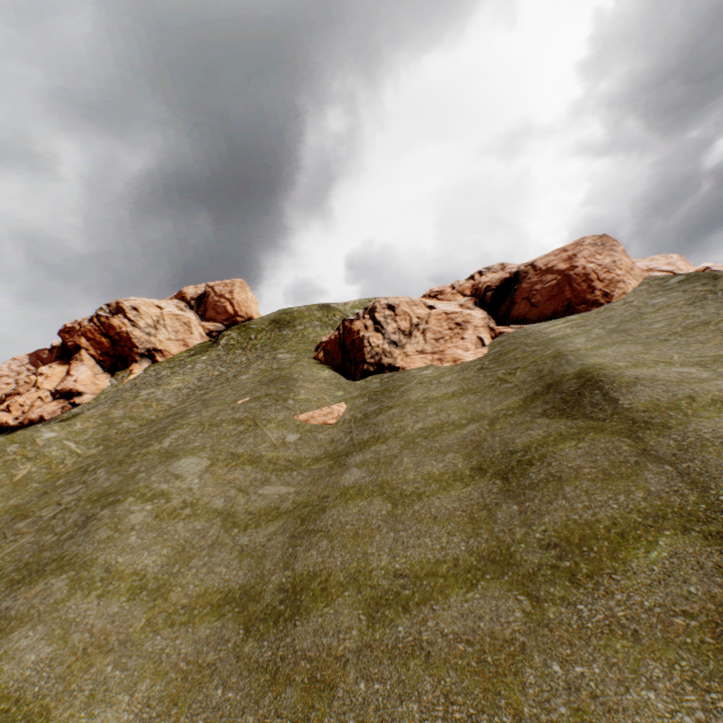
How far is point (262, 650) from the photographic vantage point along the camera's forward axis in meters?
7.32

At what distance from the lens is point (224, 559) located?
10.7 m

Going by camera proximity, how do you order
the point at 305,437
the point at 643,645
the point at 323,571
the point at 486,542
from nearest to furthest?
the point at 643,645
the point at 486,542
the point at 323,571
the point at 305,437

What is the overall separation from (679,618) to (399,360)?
20938 millimetres

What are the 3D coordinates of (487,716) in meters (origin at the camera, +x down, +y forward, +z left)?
(4.66, 4.74, -1.65)

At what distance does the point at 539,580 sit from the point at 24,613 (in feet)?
42.7

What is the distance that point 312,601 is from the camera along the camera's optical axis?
7.87 m

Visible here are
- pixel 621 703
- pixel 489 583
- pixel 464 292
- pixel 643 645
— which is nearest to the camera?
pixel 621 703

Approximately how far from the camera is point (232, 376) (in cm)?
3459

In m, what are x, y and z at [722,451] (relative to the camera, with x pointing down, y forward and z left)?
(1.73, 6.95, -6.94)

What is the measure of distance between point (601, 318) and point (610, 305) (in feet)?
7.37

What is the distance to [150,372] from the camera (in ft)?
145

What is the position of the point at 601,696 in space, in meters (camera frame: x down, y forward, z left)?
(4.13, 4.46, -2.96)

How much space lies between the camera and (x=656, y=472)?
7.13m

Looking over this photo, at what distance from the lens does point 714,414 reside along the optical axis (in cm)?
805

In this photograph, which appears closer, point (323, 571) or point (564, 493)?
point (564, 493)

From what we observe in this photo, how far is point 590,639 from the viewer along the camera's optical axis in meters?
5.09

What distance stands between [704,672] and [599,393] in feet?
23.1

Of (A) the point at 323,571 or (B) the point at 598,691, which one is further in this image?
(A) the point at 323,571

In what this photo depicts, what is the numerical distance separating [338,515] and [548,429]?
6.42m

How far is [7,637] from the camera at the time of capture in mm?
9102

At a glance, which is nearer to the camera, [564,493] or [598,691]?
[598,691]

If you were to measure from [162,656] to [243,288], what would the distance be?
5464 cm
